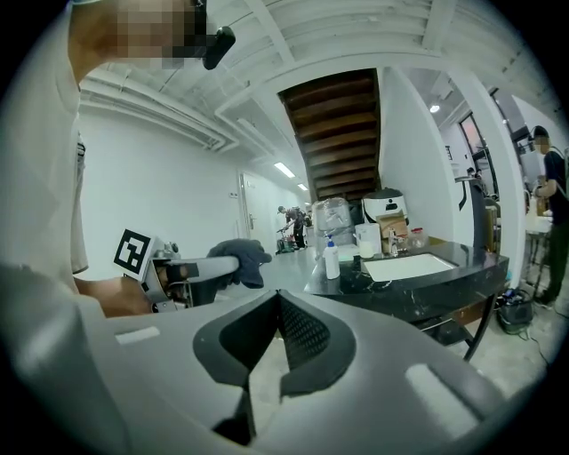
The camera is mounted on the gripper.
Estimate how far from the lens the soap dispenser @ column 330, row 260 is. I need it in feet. 1.9 ft, roughly.
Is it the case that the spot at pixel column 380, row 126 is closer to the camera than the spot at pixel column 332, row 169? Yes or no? Yes.
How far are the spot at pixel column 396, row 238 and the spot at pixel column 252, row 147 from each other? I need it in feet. Somewhere around 8.9 ft.
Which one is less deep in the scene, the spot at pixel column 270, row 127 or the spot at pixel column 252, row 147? The spot at pixel column 270, row 127 is closer.
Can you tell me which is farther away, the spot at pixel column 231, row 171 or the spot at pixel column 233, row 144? The spot at pixel column 231, row 171 is farther.
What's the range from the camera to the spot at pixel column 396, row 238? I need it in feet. Roughly 2.2 ft.
